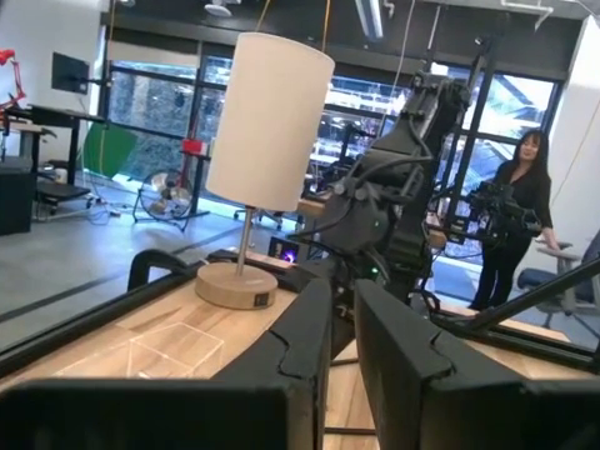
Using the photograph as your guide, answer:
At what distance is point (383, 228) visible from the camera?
449 millimetres

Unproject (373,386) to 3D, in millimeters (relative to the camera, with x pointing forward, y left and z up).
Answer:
(86, -16, -35)

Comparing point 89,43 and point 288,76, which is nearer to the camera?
point 288,76

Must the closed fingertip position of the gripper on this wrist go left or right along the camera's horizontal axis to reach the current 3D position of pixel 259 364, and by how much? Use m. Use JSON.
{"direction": "left", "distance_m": 0.018}

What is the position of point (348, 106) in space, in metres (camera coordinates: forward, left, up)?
(4.262, -0.507, 1.241)

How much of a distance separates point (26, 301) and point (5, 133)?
1.750 meters

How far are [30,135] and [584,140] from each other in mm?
5065

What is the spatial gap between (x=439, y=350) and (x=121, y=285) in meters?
2.839

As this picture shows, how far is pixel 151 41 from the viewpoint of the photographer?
15.172 feet

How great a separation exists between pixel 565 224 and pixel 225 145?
14.160ft

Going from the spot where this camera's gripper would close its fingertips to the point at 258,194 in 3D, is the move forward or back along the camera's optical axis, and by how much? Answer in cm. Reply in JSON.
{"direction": "forward", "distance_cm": 51.4}

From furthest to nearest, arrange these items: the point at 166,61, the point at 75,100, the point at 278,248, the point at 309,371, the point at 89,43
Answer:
the point at 166,61 → the point at 89,43 → the point at 75,100 → the point at 278,248 → the point at 309,371

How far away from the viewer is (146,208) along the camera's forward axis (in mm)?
4235

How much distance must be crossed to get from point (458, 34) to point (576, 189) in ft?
6.527

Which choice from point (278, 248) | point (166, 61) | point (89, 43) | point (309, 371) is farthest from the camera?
point (166, 61)

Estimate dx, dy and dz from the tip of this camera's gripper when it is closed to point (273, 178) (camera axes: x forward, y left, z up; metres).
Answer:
(0.515, 0.053, 0.092)

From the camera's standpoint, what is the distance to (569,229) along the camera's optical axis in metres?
3.932

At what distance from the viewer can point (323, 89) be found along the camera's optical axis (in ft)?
2.073

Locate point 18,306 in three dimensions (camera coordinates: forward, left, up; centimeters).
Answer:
(212.8, 147.6, -42.9)

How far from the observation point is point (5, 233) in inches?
122.58

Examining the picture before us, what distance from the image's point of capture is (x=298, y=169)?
2.120ft

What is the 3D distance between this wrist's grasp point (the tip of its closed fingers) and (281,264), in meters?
0.797

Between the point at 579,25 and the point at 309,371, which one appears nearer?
the point at 309,371

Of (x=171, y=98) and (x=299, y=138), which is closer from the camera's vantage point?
(x=299, y=138)

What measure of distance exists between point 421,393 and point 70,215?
14.734ft

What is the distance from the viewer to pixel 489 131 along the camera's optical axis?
433.4 cm

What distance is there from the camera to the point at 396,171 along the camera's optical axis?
489 mm
